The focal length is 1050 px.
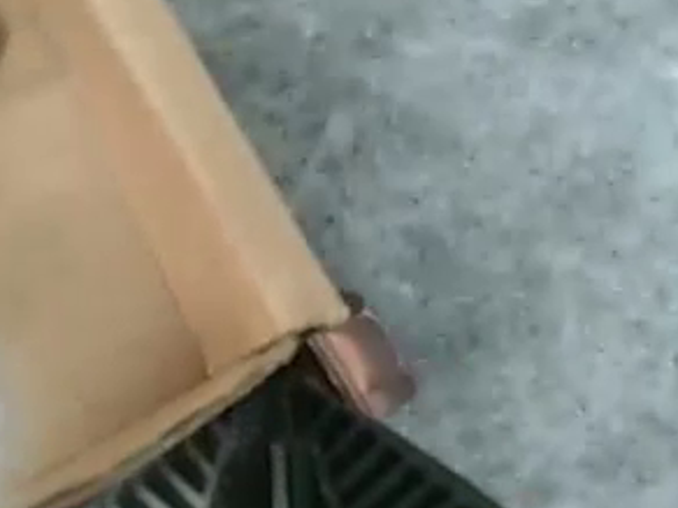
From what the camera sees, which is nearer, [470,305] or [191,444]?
[191,444]

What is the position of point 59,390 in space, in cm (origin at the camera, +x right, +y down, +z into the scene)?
(-3.8, 1.9, 14.4)

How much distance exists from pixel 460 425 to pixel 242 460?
0.188ft

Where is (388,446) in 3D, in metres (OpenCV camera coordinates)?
(0.006, 0.021, 0.115)

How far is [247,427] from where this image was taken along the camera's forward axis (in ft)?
0.389

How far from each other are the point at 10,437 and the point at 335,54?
0.077m

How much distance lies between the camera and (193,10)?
0.169 meters

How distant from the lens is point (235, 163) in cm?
12.1

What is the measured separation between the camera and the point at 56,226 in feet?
0.483

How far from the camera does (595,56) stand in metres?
0.174

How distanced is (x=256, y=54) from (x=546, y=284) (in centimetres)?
5.9

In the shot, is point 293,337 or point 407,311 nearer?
point 293,337

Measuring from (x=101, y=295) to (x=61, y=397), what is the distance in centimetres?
1.5

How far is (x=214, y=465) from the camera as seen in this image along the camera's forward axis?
113mm

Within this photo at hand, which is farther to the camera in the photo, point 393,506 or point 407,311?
point 407,311

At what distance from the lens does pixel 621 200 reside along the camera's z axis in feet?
0.561

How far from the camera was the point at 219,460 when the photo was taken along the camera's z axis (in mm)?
114

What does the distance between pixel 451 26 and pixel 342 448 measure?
0.083 meters

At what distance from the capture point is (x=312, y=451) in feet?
0.389

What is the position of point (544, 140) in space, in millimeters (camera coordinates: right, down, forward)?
(34, -19, 171)

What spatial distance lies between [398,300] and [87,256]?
48mm
